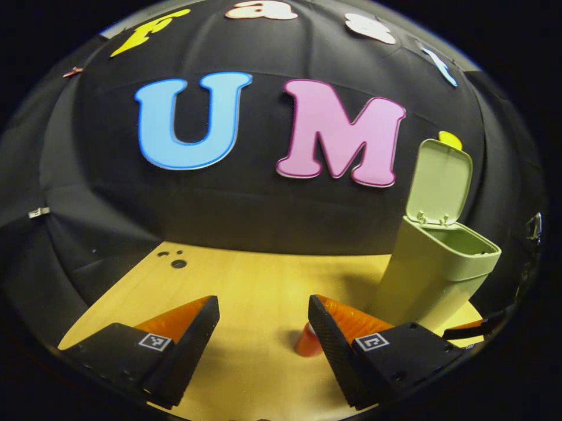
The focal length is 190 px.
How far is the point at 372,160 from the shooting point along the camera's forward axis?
47.1cm

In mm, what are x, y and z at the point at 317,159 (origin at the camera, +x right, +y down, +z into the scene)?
(100, -154, 477)

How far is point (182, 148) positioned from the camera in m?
0.430

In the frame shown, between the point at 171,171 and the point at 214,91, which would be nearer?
the point at 214,91

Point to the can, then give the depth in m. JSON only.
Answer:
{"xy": [307, 340], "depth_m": 0.235}

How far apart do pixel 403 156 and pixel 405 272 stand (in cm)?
38.2

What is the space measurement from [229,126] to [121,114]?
0.379 m

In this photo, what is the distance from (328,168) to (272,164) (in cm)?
15.0

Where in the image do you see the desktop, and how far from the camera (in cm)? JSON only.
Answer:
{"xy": [247, 280], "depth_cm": 49.5}

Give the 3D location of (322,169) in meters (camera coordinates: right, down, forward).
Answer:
(0.114, -0.127, 0.490)

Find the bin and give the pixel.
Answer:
(431,275)

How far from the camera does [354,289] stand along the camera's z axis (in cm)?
48.1

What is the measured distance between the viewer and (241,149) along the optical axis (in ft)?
1.499

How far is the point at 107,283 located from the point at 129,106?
738 millimetres

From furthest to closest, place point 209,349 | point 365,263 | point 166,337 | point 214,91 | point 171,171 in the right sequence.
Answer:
point 365,263 → point 171,171 → point 214,91 → point 209,349 → point 166,337

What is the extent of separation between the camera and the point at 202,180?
1.600 ft

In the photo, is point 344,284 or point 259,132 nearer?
point 259,132

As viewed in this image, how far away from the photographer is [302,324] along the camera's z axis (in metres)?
0.349

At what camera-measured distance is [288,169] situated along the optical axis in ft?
1.594

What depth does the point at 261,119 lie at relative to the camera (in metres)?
0.426
